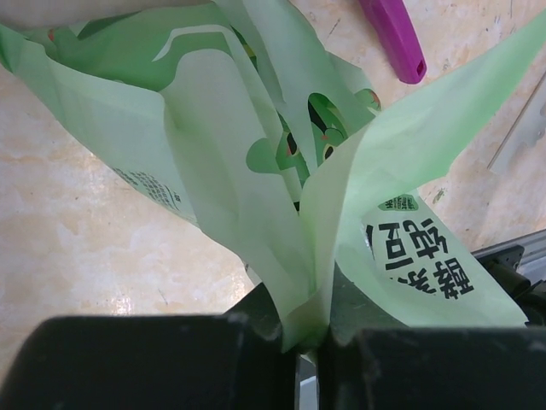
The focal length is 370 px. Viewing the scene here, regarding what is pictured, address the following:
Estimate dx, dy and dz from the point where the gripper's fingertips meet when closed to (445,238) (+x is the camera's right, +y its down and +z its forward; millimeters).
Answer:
(93, 2, 71)

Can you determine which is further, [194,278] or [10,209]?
[194,278]

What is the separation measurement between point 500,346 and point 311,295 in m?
0.063

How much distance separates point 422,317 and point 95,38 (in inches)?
8.80

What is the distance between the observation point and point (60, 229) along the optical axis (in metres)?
0.269

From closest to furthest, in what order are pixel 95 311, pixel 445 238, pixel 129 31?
pixel 129 31, pixel 445 238, pixel 95 311

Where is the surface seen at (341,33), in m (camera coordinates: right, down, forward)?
(0.056, -0.139, 0.295)

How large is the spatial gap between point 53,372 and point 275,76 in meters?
0.175

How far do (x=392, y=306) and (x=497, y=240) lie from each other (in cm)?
50.8

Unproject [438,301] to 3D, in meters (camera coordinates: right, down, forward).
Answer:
(0.094, 0.054, 0.200)

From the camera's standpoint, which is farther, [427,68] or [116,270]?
[427,68]

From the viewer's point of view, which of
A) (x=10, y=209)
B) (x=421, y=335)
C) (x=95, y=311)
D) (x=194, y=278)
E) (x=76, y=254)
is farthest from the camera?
(x=194, y=278)

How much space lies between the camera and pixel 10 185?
9.63 inches

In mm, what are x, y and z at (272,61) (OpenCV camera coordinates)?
(0, -74, 190)

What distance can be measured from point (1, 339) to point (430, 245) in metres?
0.309

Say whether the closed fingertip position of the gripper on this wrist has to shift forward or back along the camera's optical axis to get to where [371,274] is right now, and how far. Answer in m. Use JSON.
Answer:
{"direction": "forward", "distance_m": 0.033}

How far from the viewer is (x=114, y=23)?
0.687ft

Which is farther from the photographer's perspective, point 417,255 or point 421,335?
point 417,255

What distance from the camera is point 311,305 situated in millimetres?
85

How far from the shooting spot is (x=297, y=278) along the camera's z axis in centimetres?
10.4

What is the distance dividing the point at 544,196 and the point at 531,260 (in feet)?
0.491

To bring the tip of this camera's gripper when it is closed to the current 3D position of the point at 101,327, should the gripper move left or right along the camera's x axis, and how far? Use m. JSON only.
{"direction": "left", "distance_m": 0.030}

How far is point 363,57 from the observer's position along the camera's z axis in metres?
0.313

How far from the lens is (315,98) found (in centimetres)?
19.4

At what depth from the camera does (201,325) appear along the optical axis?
3.4cm

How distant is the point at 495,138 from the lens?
0.450 metres

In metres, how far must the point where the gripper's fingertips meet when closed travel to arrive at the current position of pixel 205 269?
0.207
